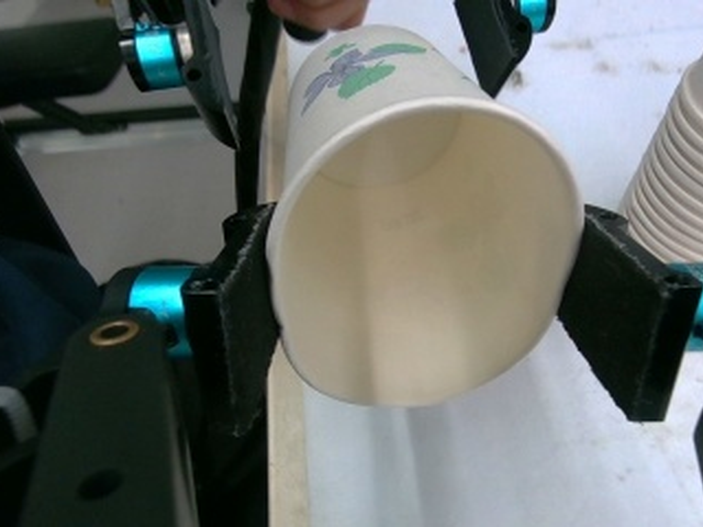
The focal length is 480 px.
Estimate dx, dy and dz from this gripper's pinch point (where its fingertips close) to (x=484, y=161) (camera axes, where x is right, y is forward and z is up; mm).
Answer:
(17, 5, 32)

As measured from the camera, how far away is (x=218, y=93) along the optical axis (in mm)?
130

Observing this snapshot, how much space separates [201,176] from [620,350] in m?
1.277

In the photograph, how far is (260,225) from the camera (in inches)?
3.63

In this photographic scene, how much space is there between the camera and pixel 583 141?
0.300m

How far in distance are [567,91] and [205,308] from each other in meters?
0.344

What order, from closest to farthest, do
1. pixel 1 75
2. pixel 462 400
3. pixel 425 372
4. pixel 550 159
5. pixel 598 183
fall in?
pixel 550 159 < pixel 425 372 < pixel 462 400 < pixel 598 183 < pixel 1 75

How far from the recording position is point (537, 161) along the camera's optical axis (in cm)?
8.9

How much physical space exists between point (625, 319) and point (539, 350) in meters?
0.143

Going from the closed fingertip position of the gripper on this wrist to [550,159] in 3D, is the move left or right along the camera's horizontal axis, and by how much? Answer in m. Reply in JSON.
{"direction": "right", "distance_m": 0.020}

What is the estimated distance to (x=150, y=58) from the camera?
12.6 cm

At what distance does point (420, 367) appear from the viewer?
4.25 inches

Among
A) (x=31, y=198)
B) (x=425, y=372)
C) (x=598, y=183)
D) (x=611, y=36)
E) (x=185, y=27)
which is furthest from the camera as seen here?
(x=31, y=198)

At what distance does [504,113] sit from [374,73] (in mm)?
28

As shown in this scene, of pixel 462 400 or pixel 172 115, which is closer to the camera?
pixel 462 400

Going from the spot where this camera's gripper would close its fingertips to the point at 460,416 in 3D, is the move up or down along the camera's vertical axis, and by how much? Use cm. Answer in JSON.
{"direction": "down", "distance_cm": 5.8}

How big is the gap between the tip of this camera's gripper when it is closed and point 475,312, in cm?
1.5

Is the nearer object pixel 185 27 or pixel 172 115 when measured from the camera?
pixel 185 27

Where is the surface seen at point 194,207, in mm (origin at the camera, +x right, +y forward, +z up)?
(-380, 1189, 136)

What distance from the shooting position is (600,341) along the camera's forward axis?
3.39 inches

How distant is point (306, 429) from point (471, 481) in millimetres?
70

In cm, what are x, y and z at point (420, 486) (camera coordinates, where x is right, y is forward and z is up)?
(2.7, 18.4, -8.7)

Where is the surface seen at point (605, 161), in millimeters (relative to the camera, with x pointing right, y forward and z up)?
(158, 286, 64)

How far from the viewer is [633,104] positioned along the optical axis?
0.321 m

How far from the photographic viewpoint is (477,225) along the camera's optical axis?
0.398 ft

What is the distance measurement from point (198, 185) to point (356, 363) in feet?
3.993

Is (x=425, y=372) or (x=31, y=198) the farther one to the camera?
(x=31, y=198)
